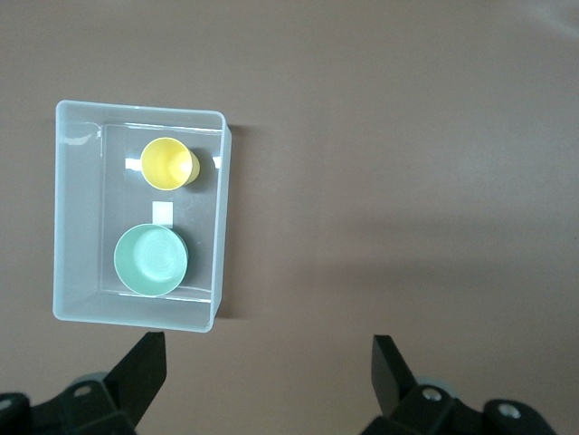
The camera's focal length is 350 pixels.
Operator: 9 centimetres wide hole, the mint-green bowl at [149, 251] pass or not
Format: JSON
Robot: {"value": false}
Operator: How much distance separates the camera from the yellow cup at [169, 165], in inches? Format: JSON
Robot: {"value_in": 23.2}
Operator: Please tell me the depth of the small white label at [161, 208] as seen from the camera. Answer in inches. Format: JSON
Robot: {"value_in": 23.8}
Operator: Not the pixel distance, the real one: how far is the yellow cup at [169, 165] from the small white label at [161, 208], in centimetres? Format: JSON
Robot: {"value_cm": 7.7}
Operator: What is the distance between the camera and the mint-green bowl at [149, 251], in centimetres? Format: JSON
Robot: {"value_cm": 60.9}
